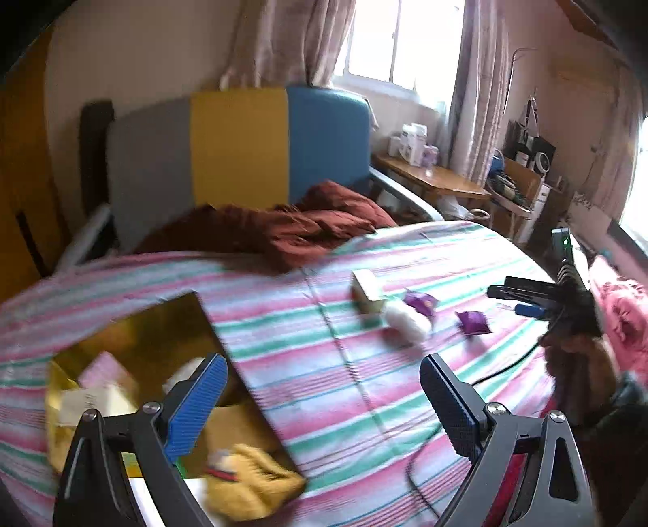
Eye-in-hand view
* **depth reading for the spot at pixel (282,91) (centimeters):** 75.8
* **farther-by the spot at pixel (500,258) vs the spot at pixel (327,251) (centimeters):** 12.3
* **farther one between the spot at pixel (330,215) and the tin at (133,336):** spot at pixel (330,215)
* **closest to lens, the spot at pixel (458,110) or the spot at pixel (150,251):** spot at pixel (150,251)
